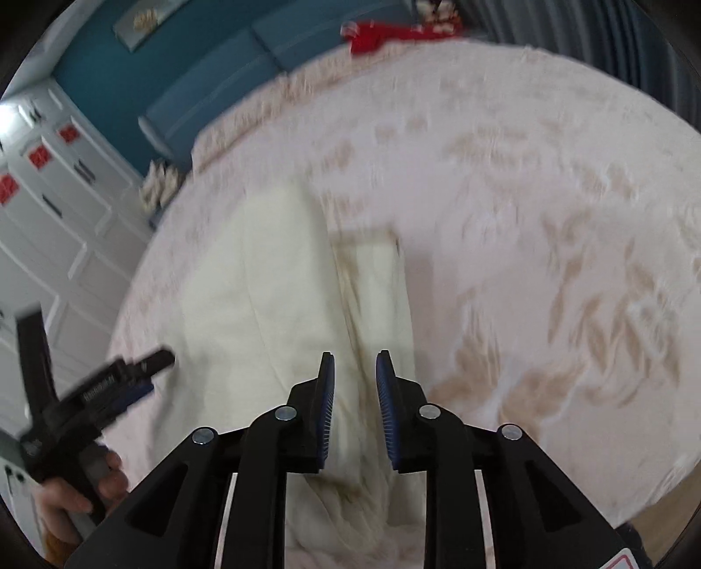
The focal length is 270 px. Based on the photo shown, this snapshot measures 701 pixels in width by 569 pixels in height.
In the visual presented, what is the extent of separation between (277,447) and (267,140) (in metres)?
1.016

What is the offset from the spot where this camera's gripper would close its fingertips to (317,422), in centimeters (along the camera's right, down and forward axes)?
(-1.1, 0.2, -5.5)

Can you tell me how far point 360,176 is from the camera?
1.304 ft

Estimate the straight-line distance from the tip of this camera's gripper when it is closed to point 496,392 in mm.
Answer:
112

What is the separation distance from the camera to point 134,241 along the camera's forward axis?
1449 millimetres

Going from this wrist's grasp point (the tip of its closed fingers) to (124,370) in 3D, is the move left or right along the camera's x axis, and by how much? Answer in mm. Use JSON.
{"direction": "left", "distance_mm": 164}

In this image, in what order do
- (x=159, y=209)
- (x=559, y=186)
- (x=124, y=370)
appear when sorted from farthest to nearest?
(x=159, y=209) > (x=559, y=186) > (x=124, y=370)

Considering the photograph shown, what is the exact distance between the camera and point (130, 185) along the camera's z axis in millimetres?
1495

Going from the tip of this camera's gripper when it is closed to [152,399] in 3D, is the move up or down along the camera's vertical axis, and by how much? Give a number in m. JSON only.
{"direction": "down", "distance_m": 0.149}

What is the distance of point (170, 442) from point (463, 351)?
1.325 feet

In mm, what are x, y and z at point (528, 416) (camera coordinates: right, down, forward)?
(120, 83, 143)

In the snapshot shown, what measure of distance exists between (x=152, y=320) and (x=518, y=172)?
75.8 cm

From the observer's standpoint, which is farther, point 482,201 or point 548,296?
point 482,201

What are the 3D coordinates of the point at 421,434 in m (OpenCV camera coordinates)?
(0.020, 0.041, 0.069)

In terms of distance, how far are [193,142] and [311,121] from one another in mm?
1195

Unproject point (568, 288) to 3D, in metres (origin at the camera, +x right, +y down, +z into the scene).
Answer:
(0.177, -0.005, 0.171)

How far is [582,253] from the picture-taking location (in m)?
0.176

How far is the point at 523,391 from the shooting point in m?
0.154

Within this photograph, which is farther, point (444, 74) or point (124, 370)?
point (444, 74)

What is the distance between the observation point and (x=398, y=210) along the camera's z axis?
315 millimetres

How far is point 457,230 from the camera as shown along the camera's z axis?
0.258 metres

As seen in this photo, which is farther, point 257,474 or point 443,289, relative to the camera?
point 443,289

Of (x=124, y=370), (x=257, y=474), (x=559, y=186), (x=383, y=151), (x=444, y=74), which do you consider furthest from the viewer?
(x=444, y=74)

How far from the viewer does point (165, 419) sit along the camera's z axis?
0.313 metres

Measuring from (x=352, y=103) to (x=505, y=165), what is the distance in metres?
0.610

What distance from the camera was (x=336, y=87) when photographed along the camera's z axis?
938 mm

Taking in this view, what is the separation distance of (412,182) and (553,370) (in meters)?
0.281
